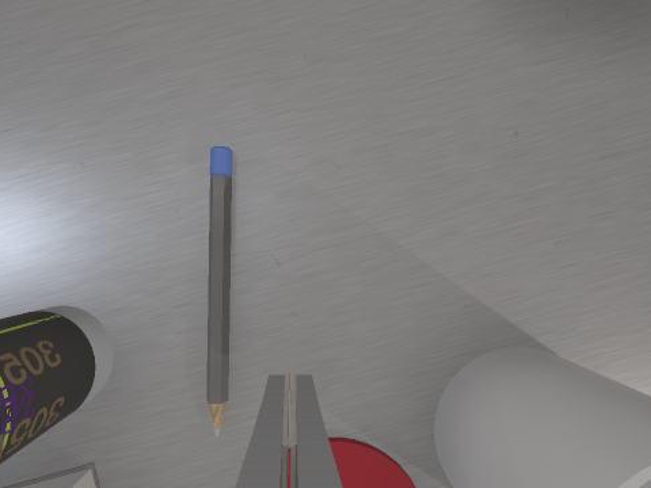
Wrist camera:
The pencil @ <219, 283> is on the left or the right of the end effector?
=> left
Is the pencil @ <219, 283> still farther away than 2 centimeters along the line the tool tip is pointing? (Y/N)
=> Y
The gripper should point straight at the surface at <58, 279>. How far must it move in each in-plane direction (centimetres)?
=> left 11.2 centimeters, up 3.0 centimeters
